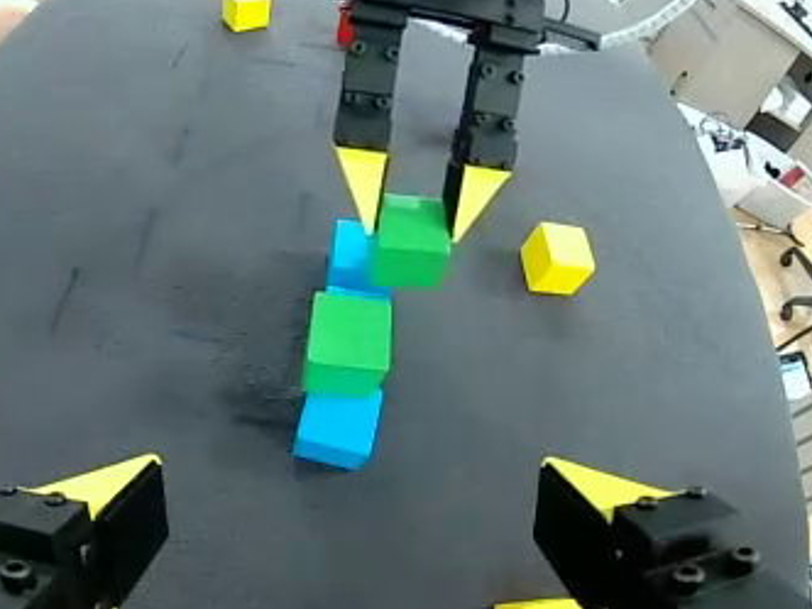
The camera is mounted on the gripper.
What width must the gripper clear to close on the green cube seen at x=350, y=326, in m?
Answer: approximately 0.030 m
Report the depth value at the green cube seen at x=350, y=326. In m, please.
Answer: approximately 0.194 m
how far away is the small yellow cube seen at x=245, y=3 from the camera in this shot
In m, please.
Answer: approximately 0.369 m
